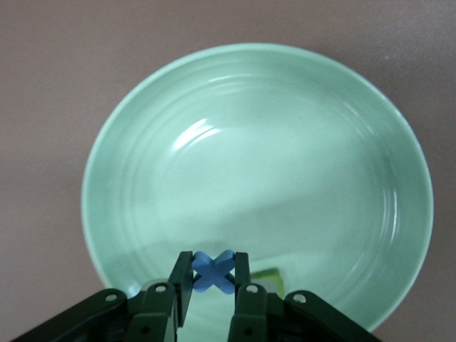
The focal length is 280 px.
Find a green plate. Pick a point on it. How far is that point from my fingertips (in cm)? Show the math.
Where the fingertips would meet: pixel (212, 278), depth ≈ 16.4 cm
Green plate: pixel (143, 128), depth ≈ 16.6 cm
Ahead = object depth − fingertip depth = 16.6 − 16.4 = 0.2 cm
Right of the fingertips ≈ -4.2 cm
Down from the fingertips ≈ -9.0 cm
Straight-line distance = √(ahead² + right² + down²) = √(0.2² + (-4.2)² + (-9.0)²) = 9.9 cm
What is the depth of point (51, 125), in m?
0.18
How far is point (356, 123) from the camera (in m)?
0.15
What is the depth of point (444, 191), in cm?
17.1
